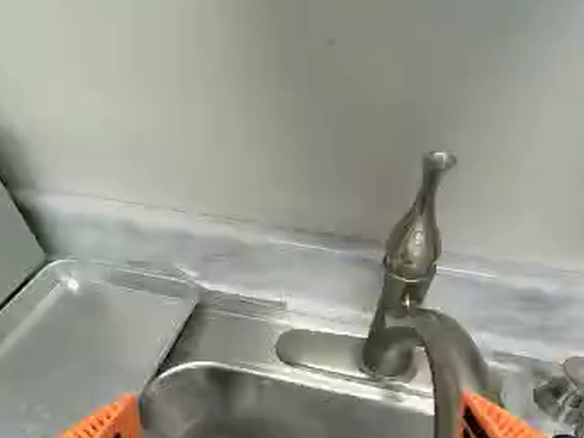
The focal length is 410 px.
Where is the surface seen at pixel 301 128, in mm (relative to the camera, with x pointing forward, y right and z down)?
(435, 10, -86)

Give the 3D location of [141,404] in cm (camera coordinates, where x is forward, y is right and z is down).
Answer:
(40.6, -16.3, 20.0)

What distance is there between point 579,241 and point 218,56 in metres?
0.404

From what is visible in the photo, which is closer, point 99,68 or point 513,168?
point 513,168

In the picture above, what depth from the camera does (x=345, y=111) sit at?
414mm

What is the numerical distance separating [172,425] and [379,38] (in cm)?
46.4

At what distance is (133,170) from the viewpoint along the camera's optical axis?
0.521 metres

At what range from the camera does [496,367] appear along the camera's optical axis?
0.444m

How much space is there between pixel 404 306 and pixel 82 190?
17.77 inches

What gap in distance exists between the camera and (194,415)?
48.5 centimetres

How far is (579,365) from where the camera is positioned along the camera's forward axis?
1.246ft

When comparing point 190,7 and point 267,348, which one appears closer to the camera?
point 190,7

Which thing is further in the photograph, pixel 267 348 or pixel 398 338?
pixel 267 348

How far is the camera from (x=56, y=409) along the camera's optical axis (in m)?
0.407

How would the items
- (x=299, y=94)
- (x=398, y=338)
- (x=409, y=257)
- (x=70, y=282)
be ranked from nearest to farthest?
(x=409, y=257) < (x=398, y=338) < (x=299, y=94) < (x=70, y=282)

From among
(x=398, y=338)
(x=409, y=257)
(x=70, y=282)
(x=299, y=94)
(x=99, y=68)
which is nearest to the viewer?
(x=409, y=257)

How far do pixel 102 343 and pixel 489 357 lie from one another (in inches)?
18.55

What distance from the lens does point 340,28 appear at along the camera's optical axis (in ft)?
1.235

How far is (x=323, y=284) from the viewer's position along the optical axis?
0.510m

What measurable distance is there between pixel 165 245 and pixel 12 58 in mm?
248

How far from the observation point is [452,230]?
45.3 centimetres

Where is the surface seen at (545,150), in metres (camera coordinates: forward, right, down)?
(0.383, 0.229, -0.059)

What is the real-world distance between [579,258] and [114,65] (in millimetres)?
523
